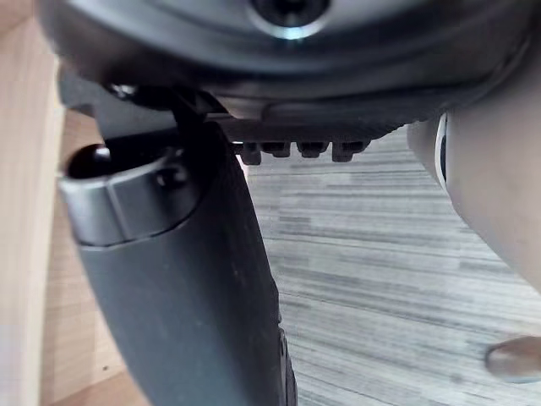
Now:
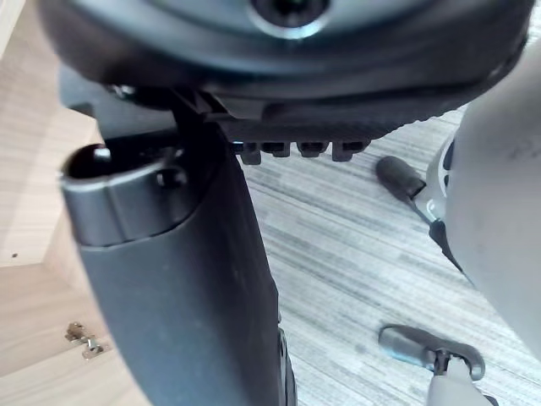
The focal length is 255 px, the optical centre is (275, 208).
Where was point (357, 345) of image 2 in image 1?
[451, 375]
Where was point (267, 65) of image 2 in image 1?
on the gripper
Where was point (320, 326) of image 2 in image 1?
[404, 363]
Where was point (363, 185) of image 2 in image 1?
[391, 203]
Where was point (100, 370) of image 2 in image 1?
out of view
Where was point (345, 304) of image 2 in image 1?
[421, 332]
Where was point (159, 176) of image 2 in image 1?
on the gripper
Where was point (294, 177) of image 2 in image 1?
[321, 218]
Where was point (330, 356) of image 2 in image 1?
[426, 395]
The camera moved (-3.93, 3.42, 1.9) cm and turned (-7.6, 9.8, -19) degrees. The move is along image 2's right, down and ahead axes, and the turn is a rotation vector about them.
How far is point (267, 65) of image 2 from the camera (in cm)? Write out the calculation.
In image 1: it moves with the camera, so can't triangulate
Estimated depth ≈ 4.4 cm
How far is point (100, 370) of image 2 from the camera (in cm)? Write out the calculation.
In image 1: out of view, so can't triangulate
Estimated depth ≈ 49.3 cm
